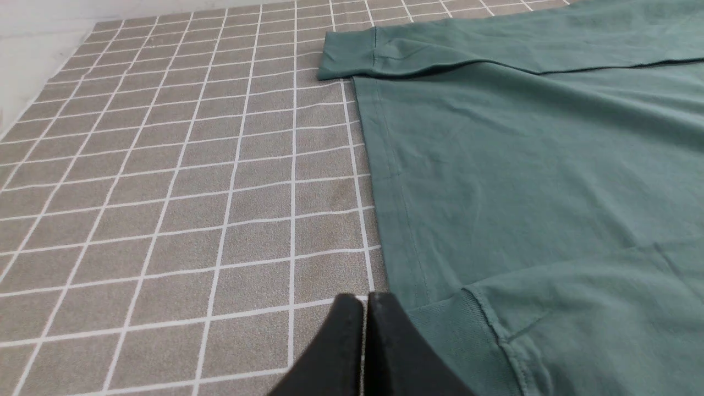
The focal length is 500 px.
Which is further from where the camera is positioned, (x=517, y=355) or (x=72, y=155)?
(x=72, y=155)

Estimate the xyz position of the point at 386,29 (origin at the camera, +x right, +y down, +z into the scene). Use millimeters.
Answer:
(37, -205, 582)

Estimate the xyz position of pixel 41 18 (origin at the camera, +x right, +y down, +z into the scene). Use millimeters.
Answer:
(-464, -276, 737)

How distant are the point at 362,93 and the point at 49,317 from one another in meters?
0.316

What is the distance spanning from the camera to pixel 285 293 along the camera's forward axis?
300mm

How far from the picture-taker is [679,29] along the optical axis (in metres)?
0.513

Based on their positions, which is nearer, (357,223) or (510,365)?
(510,365)

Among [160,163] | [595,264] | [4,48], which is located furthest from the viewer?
[4,48]

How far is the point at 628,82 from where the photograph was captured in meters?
0.445

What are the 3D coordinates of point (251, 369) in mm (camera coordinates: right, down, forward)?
(-55, 87, 262)

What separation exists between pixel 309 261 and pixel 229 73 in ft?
1.012

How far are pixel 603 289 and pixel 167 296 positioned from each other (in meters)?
0.256

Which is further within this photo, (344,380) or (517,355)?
(517,355)

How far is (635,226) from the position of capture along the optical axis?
0.316 metres

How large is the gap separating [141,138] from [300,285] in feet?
0.798

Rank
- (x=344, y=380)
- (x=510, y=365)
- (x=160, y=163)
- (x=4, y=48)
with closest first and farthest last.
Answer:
(x=344, y=380) → (x=510, y=365) → (x=160, y=163) → (x=4, y=48)

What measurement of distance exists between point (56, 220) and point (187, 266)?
0.406 ft

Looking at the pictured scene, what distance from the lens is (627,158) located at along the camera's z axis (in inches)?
14.58

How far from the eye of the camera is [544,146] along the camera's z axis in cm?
39.0

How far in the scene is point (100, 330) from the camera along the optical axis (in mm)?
290

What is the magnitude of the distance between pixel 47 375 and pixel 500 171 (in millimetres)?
316

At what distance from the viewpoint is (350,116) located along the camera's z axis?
0.454 meters

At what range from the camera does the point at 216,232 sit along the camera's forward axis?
347 millimetres
